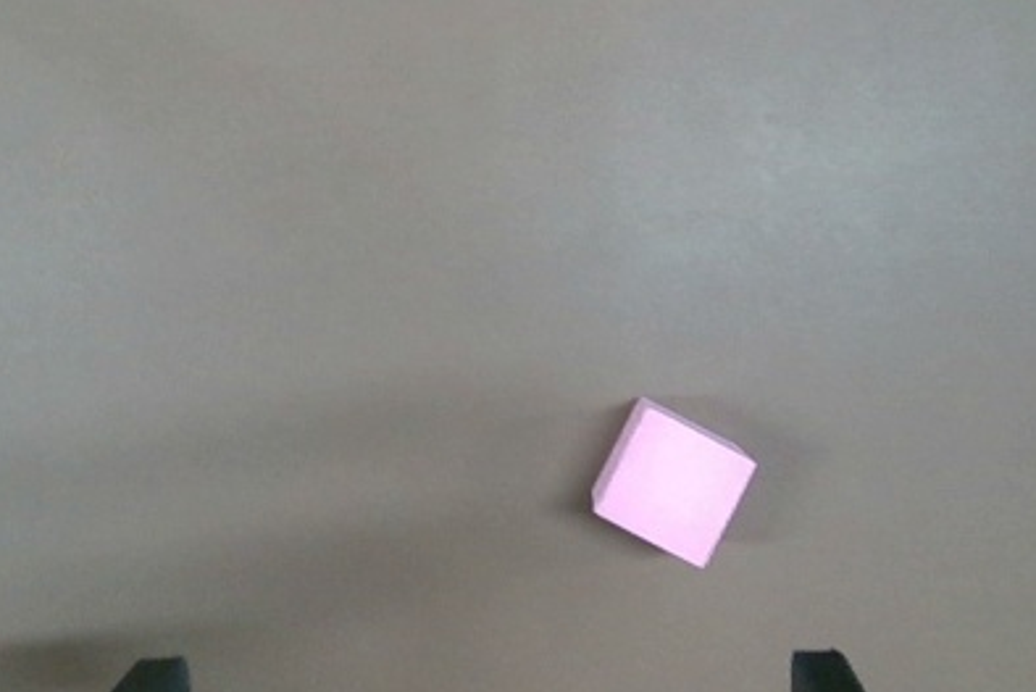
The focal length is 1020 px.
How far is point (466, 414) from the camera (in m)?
0.571
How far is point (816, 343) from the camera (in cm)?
56.8
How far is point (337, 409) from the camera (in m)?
0.572
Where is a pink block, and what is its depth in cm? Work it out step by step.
Pixel: (671, 482)
Endpoints: (611, 452), (731, 512)
Apparent span = sqrt((731 - 611)^2 + (512 - 452)^2) = 134 px
True span ≈ 6.7 cm
Depth = focal length * true span / apparent span = 1020 * 6.7 / 134 = 51.0 cm
